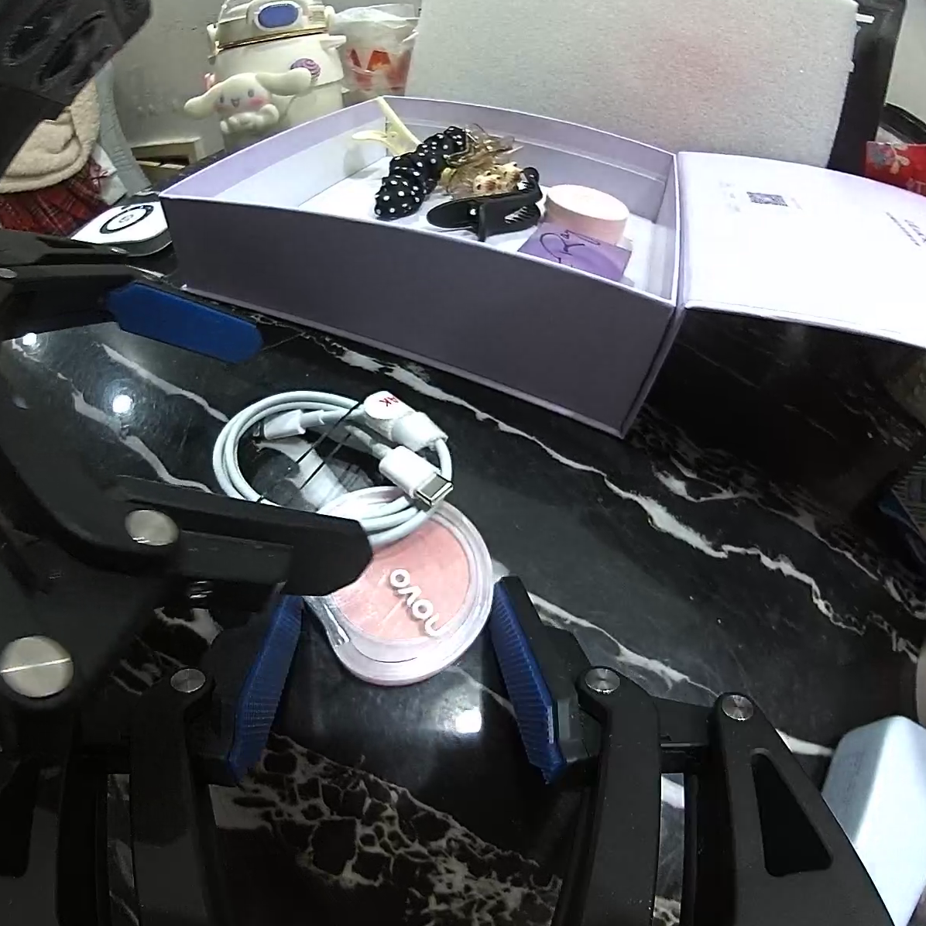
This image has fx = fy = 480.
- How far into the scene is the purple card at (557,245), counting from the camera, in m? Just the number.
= 0.205
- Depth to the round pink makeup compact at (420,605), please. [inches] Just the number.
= 4.5
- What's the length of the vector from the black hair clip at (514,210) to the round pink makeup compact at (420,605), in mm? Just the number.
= 219
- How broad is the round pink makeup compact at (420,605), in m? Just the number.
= 0.047
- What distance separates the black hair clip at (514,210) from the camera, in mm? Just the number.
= 233
